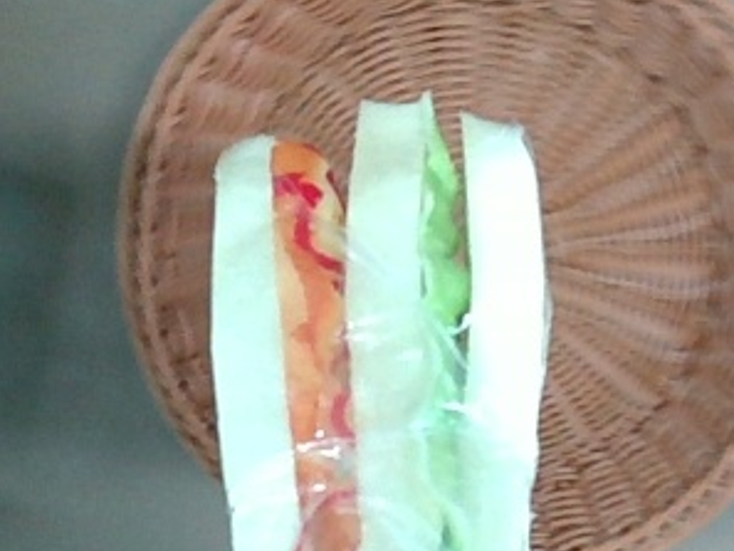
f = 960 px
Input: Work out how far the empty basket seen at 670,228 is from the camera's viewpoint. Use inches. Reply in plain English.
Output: Maybe 15.9 inches.
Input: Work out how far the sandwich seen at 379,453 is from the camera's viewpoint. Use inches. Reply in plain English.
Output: Maybe 4.9 inches.
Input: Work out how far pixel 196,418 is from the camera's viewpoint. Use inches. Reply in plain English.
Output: Maybe 16.9 inches.
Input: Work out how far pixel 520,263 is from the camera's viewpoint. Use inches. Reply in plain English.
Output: Maybe 5.5 inches.
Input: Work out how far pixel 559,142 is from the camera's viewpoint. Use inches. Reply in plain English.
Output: Maybe 15.9 inches.
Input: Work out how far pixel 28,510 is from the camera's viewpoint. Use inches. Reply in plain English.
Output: Maybe 20.6 inches.
